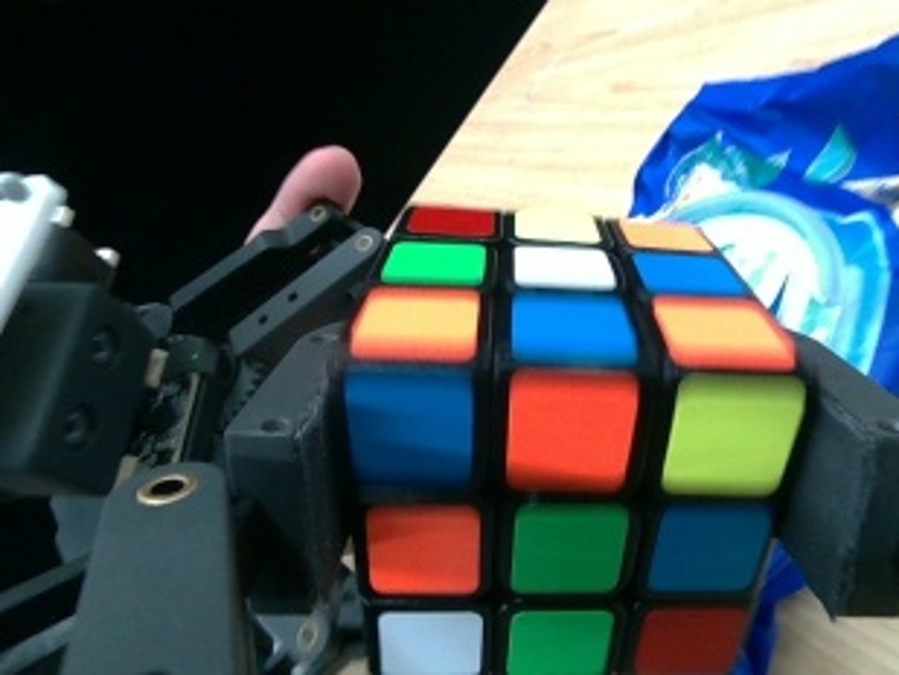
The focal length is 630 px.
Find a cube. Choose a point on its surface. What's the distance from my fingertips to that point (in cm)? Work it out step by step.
Where the fingertips would meet: at (548, 374), depth ≈ 11.2 cm
Cube: at (568, 458), depth ≈ 8.0 cm
Ahead = object depth - fingertip depth = 8.0 - 11.2 = -3.2 cm
Right of the fingertips ≈ 0.0 cm
Down from the fingertips ≈ 0.8 cm
Distance = √(ahead² + right² + down²) = √((-3.2)² + 0.0² + 0.8²) = 3.3 cm
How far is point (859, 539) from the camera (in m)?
0.072
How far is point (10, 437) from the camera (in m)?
0.114
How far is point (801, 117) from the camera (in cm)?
23.1
